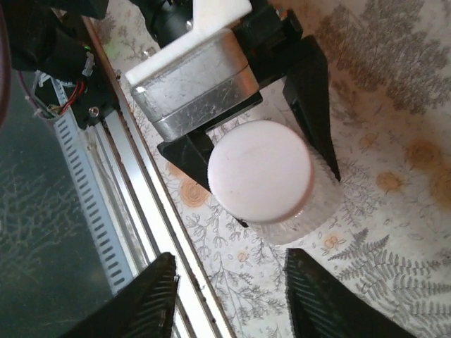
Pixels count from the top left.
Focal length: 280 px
Which one, the white cap at (261, 171) or the metal rail at (151, 204), is not the leftmost of the two?
the white cap
Suppose someone insists the white cap at (261, 171) is not closer to the camera than the metal rail at (151, 204). Are they right or wrong?
wrong
On the horizontal interval spanning the centers of the white cap at (261, 171) and the metal rail at (151, 204), which end, left or right, is the white cap at (261, 171) at?
right
In a depth map from this camera where larger values mean farther, would the white cap at (261, 171) have a larger value than the metal rail at (151, 204)?
no
